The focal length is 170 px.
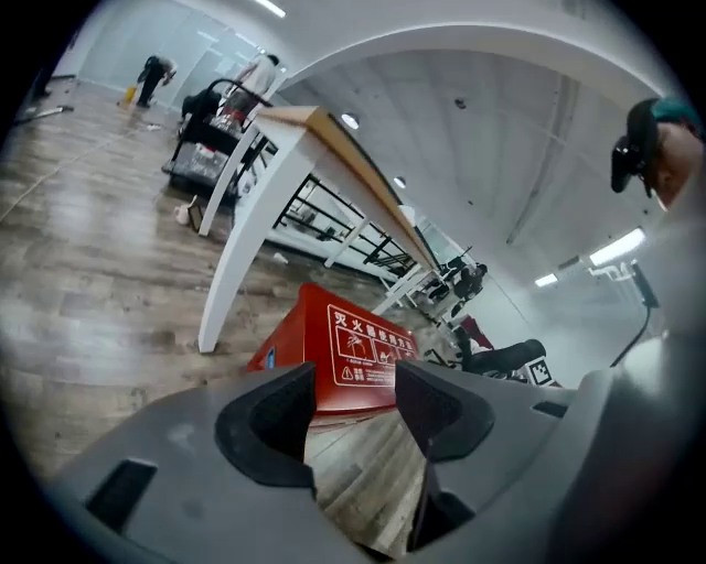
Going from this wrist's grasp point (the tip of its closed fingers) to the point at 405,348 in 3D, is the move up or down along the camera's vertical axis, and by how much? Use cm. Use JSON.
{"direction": "down", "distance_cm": 11.0}

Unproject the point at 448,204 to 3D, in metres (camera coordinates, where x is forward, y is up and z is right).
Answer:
(5.208, 2.722, 3.273)

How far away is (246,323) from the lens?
0.66 meters

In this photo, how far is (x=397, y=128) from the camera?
13.567 ft

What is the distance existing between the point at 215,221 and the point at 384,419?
1.65 metres

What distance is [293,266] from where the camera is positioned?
126.6cm

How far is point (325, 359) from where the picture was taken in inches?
7.73

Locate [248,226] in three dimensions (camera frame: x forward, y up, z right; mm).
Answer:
(250, 93, -185)

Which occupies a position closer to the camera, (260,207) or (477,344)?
(260,207)

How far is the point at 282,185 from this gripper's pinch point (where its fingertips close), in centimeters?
26.8

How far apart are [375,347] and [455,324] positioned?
551.3 centimetres

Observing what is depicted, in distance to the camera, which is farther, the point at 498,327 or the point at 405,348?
the point at 498,327

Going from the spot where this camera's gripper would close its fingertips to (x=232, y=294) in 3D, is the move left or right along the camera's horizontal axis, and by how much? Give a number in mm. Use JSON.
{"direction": "left", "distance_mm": 297}

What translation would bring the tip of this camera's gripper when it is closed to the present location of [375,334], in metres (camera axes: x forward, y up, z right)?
(0.204, -0.052, 0.029)

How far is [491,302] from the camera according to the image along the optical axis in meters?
4.38

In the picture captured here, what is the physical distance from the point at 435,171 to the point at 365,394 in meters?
6.66

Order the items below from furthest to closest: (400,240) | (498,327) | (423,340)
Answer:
(498,327), (423,340), (400,240)

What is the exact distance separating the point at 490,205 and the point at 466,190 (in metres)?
0.92

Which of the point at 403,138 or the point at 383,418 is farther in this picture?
the point at 403,138

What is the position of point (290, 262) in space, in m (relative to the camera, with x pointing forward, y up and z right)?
(1.259, 0.140, -0.520)

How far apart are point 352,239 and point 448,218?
5.14 meters

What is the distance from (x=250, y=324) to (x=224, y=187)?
0.70 m

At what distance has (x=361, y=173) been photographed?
0.866 feet

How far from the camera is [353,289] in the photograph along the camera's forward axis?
1.76 metres

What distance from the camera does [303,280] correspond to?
1.23 m

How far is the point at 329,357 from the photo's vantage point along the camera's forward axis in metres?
0.20

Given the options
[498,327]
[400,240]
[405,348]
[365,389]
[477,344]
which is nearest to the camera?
[365,389]
